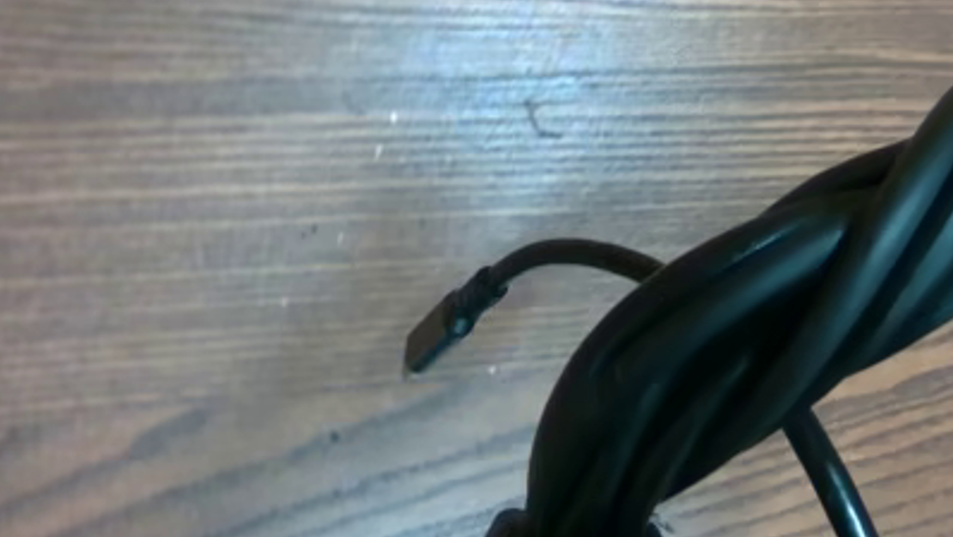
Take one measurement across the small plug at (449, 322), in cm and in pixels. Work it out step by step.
True span ≈ 3.6 cm
Edges: (405, 366), (492, 280)
Apparent span = √((492 − 405)² + (366 − 280)²) = 122 px
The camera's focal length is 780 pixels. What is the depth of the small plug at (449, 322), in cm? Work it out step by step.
Depth = focal length × true span ÷ apparent span = 780 × 3.6 ÷ 122 = 23.0 cm
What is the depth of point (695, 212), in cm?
24.8
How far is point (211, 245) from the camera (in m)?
0.218
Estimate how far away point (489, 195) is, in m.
0.234
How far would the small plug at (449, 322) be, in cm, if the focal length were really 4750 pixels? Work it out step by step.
Depth = focal length × true span ÷ apparent span = 4750 × 3.6 ÷ 122 = 140.2 cm
